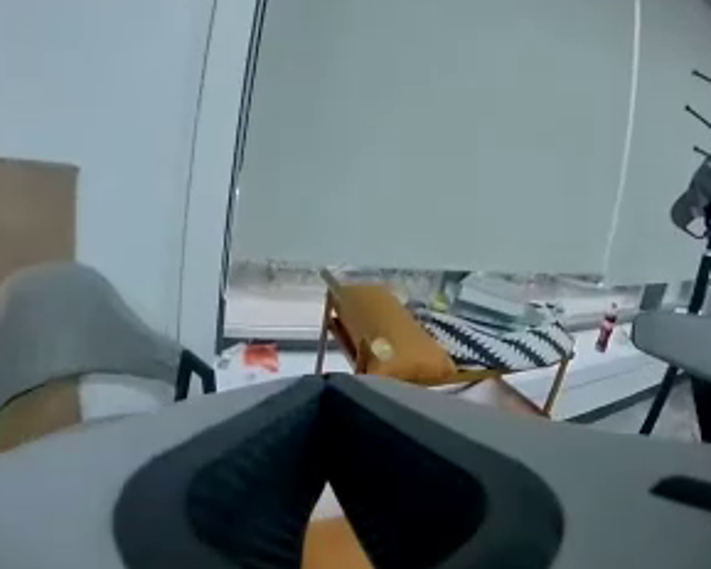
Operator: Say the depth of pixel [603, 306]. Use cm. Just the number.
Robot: 195.5
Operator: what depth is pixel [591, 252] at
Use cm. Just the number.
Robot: 160.7
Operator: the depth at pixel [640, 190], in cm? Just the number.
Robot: 161.5
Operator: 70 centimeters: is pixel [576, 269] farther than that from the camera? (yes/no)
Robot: Yes.
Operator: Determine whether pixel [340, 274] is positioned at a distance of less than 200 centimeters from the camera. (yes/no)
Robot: Yes.
